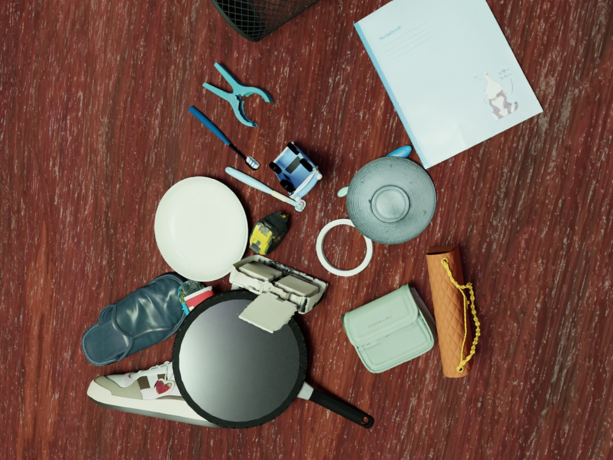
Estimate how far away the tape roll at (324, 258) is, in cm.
94.8
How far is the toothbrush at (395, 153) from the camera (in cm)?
91.9
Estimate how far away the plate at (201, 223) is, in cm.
102.8
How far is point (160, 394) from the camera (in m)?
1.01
